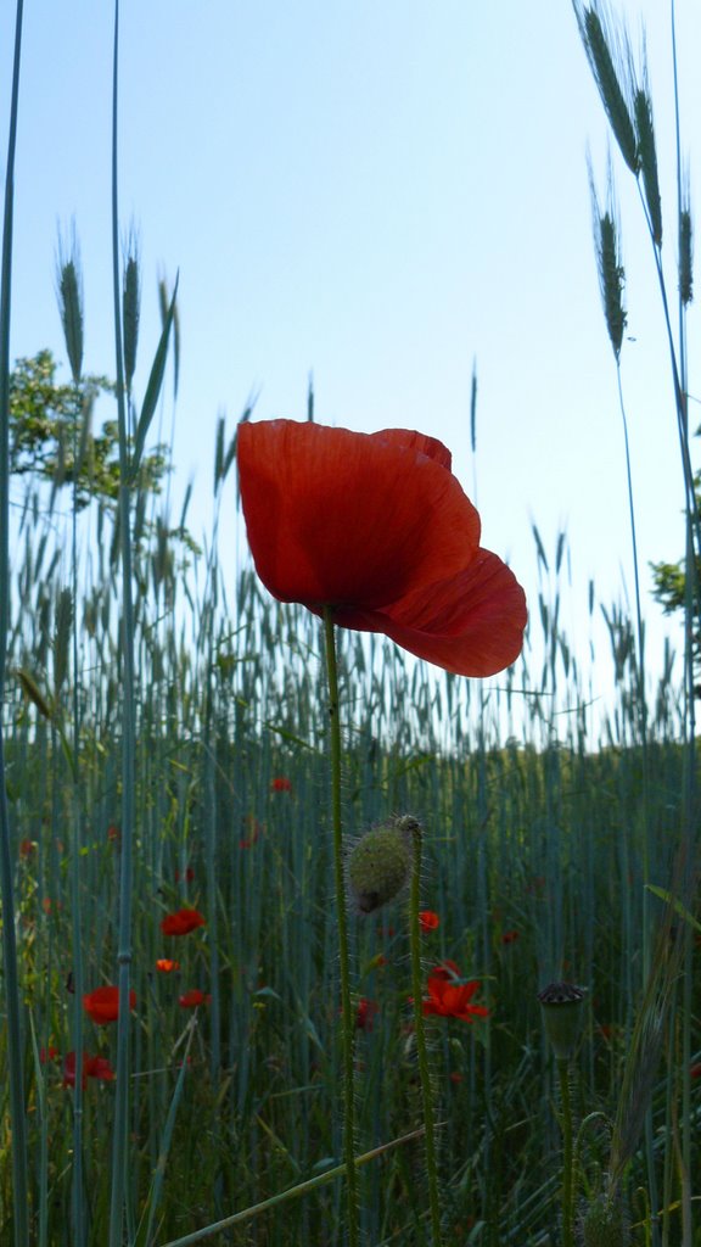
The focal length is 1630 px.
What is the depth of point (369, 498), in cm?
34.4
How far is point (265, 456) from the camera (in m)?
0.35
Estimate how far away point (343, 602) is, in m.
0.36
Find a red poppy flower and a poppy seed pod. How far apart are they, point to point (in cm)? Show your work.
Red poppy flower: pixel (379, 540), depth: about 34.8 cm
Poppy seed pod: pixel (381, 864), depth: about 33.3 cm
Gap across the image: about 6.7 cm
Depth gap = 34.8 - 33.3 = 1.5 cm
Straight-line distance = sqrt(gap across the image^2 + depth gap^2) = sqrt(6.7^2 + 1.5^2) = 6.9 cm
